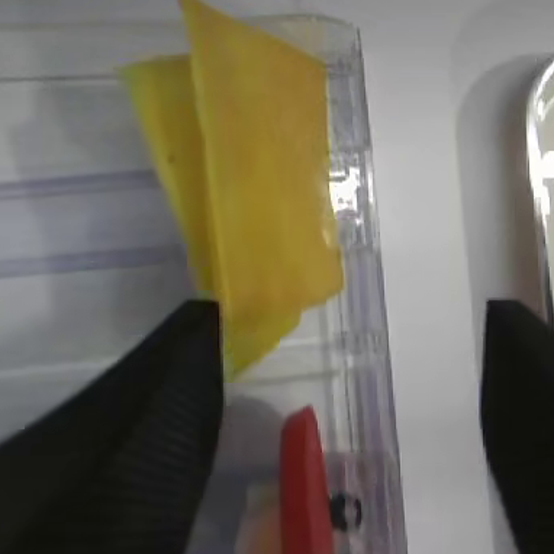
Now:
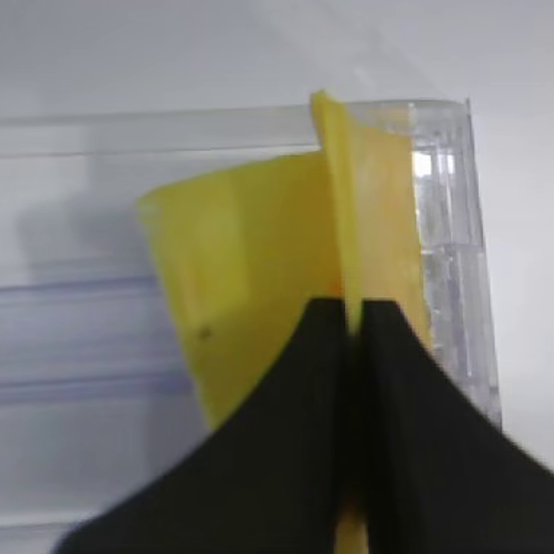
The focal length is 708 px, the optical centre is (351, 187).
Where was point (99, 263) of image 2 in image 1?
[78, 164]
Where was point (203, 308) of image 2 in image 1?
[164, 141]
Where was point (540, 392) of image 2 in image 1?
[417, 259]
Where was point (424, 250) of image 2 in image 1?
[332, 155]
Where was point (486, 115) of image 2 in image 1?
[378, 52]
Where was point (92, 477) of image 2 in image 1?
[70, 333]
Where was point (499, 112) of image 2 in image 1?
[388, 50]
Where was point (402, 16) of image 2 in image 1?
out of view
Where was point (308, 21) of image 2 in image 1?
out of view
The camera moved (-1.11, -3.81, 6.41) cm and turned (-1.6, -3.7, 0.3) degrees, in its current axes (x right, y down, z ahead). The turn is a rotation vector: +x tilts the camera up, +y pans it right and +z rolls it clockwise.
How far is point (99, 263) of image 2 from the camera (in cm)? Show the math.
In image 1: (78, 164)
Lens distortion: small
Corrected for the turn = (78, 164) rotated by (1.6, 3.7, -0.3) degrees = (129, 146)
Disparity in y = 146 - 263 = -117 px
Pixels from centre = 146 - 187 = -41 px
Depth = (focal length * move down - pixels from centre * move ahead) / disparity = (708 * (-3.81) - (-41) * 6.41) / (-117) = (-2697.48 - (-262.81)) / (-117) = -2434.67 / (-117) = 20.8 cm
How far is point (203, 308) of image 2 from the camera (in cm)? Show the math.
In image 1: (164, 141)
Lens distortion: small
Corrected for the turn = (164, 141) rotated by (1.6, 3.7, -0.3) degrees = (212, 123)
Disparity in y = 123 - 308 = -185 px
Pixels from centre = 123 - 187 = -64 px
Depth = (focal length * move down - pixels from centre * move ahead) / disparity = (708 * (-3.81) - (-64) * 6.41) / (-185) = (-2697.48 - (-410.24)) / (-185) = -2287.24 / (-185) = 12.4 cm
